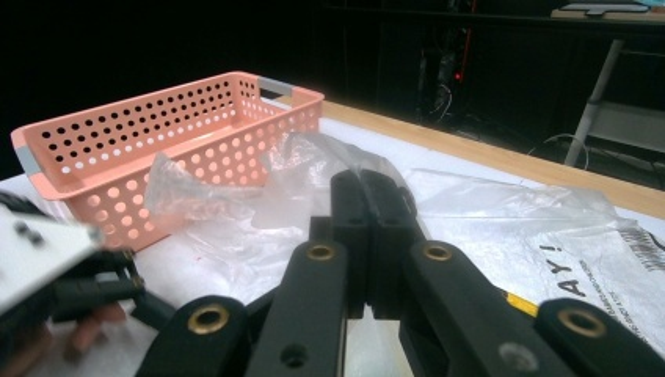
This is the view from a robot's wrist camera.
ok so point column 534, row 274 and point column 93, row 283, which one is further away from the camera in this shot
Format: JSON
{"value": "point column 534, row 274"}
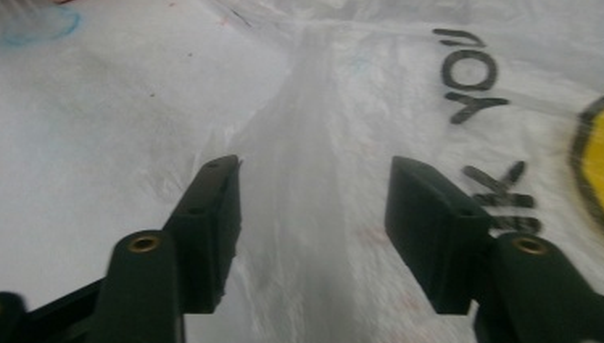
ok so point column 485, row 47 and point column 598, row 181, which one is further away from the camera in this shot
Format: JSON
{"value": "point column 485, row 47"}
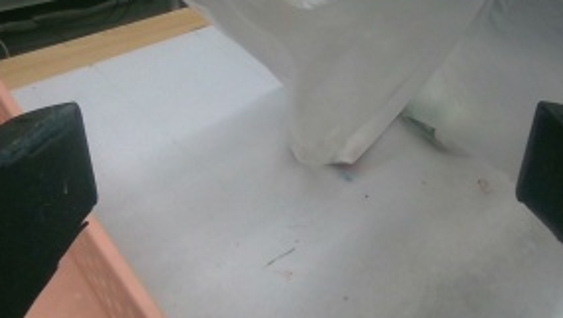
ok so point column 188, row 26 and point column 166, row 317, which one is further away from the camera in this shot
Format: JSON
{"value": "point column 188, row 26"}
